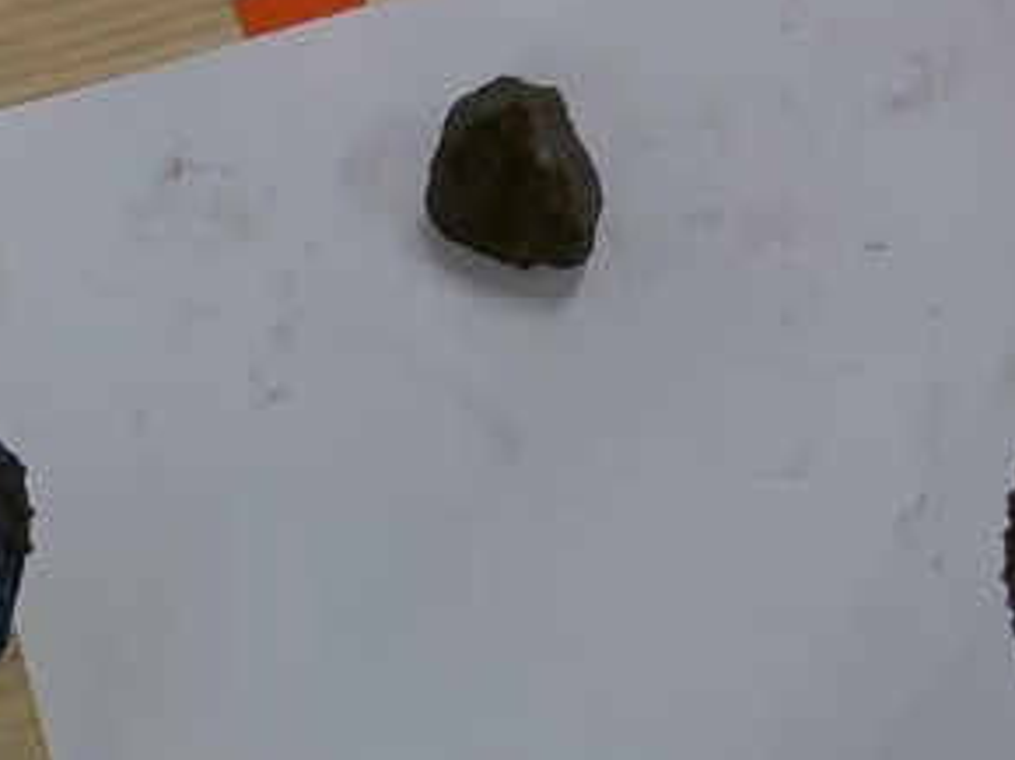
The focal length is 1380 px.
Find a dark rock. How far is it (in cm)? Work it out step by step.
Pixel: (516, 194)
Endpoints: (500, 259), (542, 89)
Span in pixels = √((542 − 500)² + (259 − 89)²) = 175 px
Actual span ≈ 2.5 cm
Depth = focal length × actual span ÷ span in pixels = 1380 × 2.5 ÷ 175 = 19.7 cm
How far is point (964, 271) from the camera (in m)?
0.21
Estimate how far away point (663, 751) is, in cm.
20.8
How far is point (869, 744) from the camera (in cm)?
20.7
